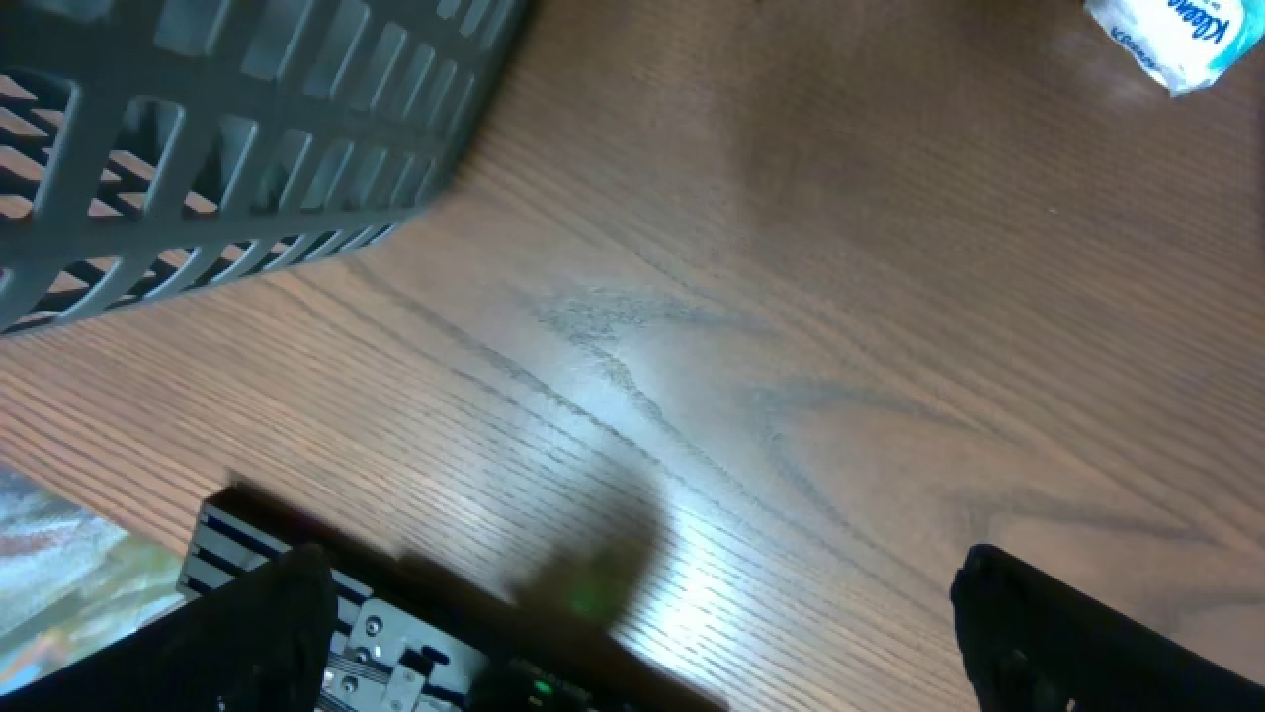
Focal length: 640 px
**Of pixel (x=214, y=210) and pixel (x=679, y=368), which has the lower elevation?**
pixel (x=679, y=368)

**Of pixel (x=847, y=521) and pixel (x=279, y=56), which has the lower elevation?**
pixel (x=847, y=521)

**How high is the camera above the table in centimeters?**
30.4 centimetres

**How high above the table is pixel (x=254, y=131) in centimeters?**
15.2 centimetres

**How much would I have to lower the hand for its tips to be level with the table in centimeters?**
21.7 centimetres

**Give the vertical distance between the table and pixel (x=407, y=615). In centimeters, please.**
2.6 centimetres

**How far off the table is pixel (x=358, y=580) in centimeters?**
2.0 centimetres

